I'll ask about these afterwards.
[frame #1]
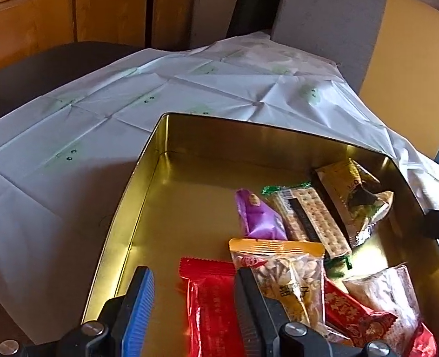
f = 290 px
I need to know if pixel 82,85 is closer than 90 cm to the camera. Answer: yes
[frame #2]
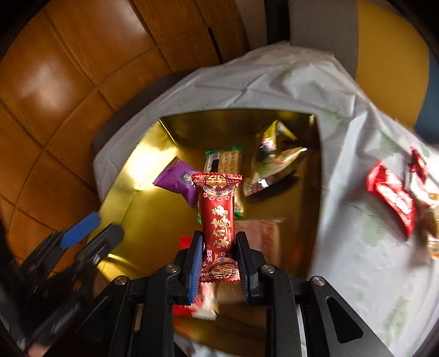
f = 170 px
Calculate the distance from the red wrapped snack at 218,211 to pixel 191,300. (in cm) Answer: around 6.1 cm
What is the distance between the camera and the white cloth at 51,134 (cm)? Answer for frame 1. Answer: around 33.0 cm
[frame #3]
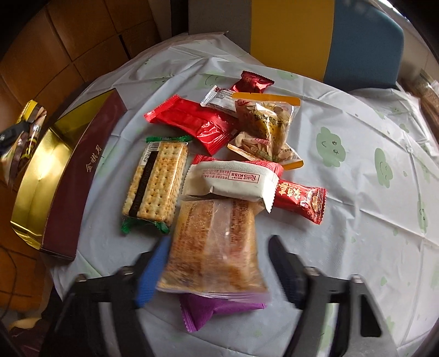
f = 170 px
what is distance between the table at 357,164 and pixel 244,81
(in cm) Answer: around 19.2 cm
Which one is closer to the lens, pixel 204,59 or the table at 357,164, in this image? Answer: the table at 357,164
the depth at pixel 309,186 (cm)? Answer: around 15.6 cm
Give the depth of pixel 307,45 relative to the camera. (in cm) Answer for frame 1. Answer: around 93.0 cm
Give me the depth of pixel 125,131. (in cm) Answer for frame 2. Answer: around 44.0 cm
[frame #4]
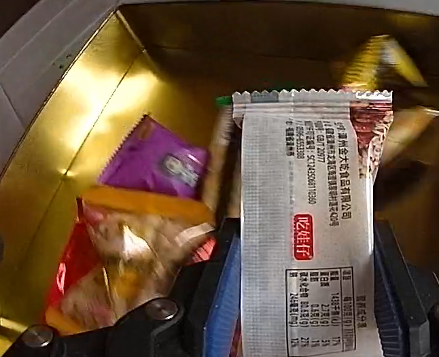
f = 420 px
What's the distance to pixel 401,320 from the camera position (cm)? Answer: around 8.0 cm
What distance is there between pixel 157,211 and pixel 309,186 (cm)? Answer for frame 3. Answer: around 14.8 cm
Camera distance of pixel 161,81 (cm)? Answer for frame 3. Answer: around 27.8 cm
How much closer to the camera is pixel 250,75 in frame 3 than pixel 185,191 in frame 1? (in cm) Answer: 7.1 cm
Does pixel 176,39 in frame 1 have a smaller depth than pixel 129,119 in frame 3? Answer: no
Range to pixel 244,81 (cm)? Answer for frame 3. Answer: around 20.5 cm
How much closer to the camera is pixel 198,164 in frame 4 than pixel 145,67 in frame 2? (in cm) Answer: 39.4 cm
